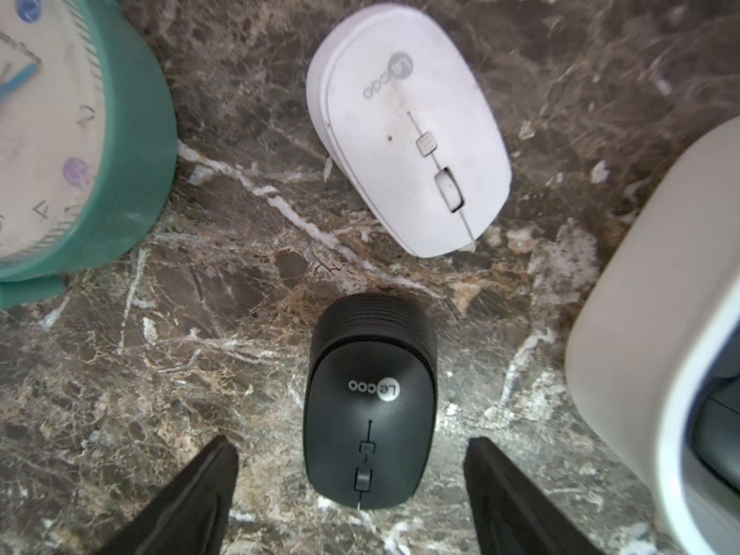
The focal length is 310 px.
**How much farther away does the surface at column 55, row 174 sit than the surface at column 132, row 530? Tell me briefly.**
About 5.7 centimeters.

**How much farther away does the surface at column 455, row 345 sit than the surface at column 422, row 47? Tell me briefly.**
About 4.3 centimeters.

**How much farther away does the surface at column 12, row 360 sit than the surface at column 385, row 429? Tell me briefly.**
About 2.6 centimeters.

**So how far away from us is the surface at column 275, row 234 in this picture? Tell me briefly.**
I'd estimate 14.7 centimeters.

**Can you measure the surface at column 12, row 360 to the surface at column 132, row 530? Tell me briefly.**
~17.4 centimeters

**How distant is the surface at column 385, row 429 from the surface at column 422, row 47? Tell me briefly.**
Somewhere around 13.6 centimeters.

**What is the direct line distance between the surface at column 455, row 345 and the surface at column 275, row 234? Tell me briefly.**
My estimate is 10.0 centimeters.

